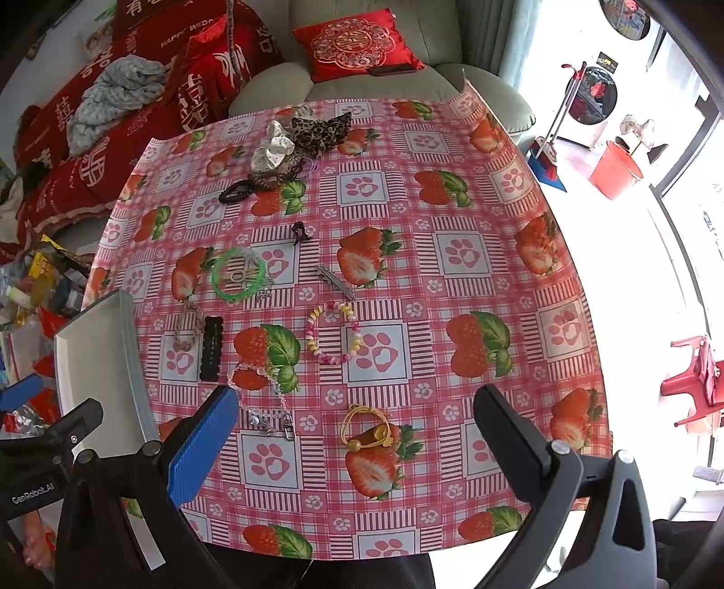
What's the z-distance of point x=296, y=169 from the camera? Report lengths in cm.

Approximately 40.8 cm.

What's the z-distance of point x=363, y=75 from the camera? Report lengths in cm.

Approximately 70.7 cm.

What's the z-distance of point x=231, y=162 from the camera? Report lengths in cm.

Approximately 42.8 cm.

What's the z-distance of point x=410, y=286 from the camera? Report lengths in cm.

Approximately 33.3 cm.

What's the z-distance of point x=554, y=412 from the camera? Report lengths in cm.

Approximately 26.6 cm.

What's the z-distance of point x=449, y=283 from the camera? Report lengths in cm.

Approximately 33.3 cm.

